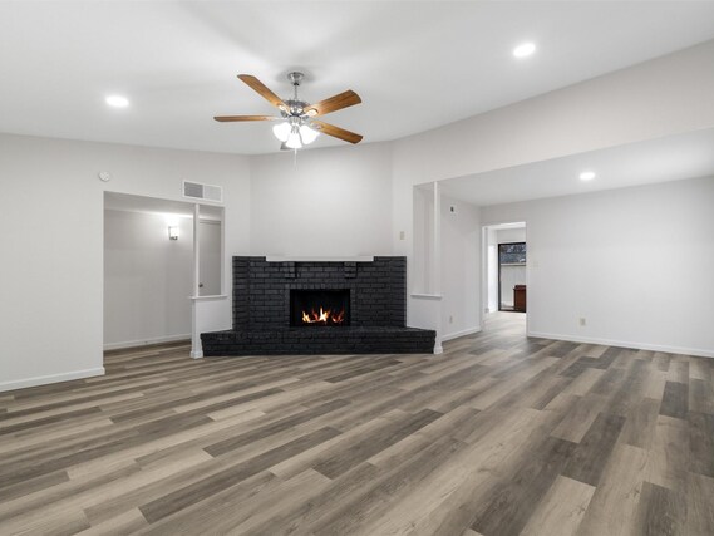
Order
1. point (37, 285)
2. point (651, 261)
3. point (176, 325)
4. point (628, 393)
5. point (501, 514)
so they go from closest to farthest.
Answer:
point (501, 514), point (628, 393), point (37, 285), point (651, 261), point (176, 325)

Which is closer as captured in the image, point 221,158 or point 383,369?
point 383,369

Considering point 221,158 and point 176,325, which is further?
point 176,325

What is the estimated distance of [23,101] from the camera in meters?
3.32

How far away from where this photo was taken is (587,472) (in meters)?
1.88

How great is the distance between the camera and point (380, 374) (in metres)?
3.76

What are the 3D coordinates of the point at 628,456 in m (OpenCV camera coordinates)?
(1.63, 1.13, 2.03)

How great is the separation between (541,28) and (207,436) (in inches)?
150

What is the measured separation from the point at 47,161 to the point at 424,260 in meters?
4.75

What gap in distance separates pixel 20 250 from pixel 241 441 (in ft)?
11.4

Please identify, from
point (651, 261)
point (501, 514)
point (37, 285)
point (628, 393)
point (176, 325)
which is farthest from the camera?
point (176, 325)

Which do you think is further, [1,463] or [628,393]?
[628,393]

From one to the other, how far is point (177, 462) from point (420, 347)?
3211 millimetres

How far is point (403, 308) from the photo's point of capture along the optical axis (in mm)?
5106

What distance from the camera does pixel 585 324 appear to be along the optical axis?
525 centimetres

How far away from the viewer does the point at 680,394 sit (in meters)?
3.01

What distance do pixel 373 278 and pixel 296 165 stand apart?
6.78ft

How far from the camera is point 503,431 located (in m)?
2.39

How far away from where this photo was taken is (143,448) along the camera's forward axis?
230 cm

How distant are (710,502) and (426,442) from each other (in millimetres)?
1404

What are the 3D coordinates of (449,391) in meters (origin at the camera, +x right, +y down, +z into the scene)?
(0.86, 1.14, 3.21)

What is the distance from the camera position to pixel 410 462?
6.65ft

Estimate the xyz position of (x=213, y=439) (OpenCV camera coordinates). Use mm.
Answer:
(-958, 1156, 2389)
